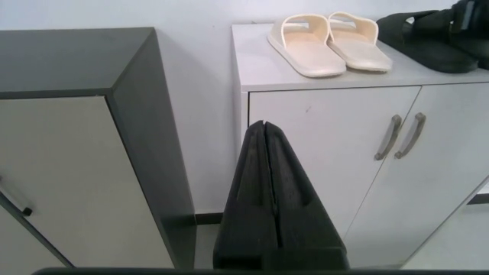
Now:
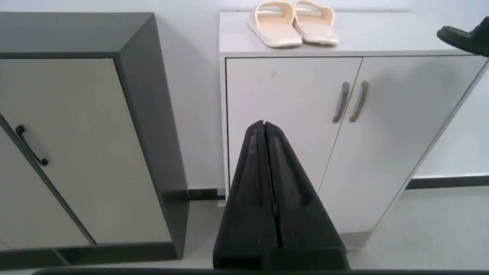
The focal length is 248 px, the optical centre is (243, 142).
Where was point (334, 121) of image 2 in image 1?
[377, 158]
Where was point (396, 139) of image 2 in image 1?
[447, 174]
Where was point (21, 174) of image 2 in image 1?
[0, 224]
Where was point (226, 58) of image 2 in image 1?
[249, 92]
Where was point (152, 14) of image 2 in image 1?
[152, 29]
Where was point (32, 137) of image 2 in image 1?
[11, 186]
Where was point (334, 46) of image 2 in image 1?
[385, 72]
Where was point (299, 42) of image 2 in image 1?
[343, 70]
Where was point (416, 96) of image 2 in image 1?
[480, 127]
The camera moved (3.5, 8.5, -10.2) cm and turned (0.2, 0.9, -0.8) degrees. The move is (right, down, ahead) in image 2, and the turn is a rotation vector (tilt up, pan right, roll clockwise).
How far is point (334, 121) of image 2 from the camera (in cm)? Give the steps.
Same point in image 1: (377, 158)
Lens distortion: small
Without the rotation = (377, 158) rotated by (-0.2, -0.9, 0.8) degrees = (372, 161)
Parallax in y = 161 - 121 = 40 px
Pixels from centre = 161 - 142 = 19 px
Depth = (focal length · move down - pixels from centre · move ahead) / parallax = (248 · 8.5 - 19 · (-10.2)) / 40 = (2108 - (-193.8)) / 40 = 2301.8 / 40 = 57.5 cm
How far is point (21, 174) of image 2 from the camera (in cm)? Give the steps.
Same point in image 1: (0, 224)
Lens distortion: too large to triangulate
Estimated depth ≈ 59.3 cm
